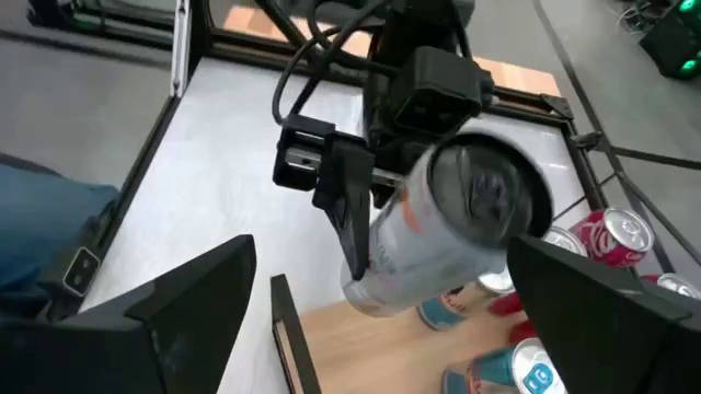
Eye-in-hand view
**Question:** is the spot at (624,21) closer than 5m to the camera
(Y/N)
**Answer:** Y

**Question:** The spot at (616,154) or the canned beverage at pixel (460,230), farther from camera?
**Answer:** spot at (616,154)

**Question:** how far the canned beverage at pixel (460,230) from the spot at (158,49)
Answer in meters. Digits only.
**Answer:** 0.70

